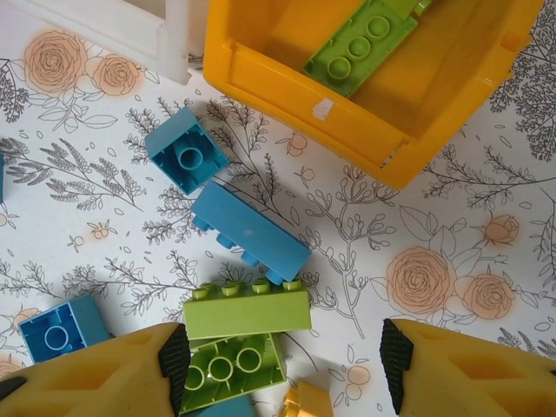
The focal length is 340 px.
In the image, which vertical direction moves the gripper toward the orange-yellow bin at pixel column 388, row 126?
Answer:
up
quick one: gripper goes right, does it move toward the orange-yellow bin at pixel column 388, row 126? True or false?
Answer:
true
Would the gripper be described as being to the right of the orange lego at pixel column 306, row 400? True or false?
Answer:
false
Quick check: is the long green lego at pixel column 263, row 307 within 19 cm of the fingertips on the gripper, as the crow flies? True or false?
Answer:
true
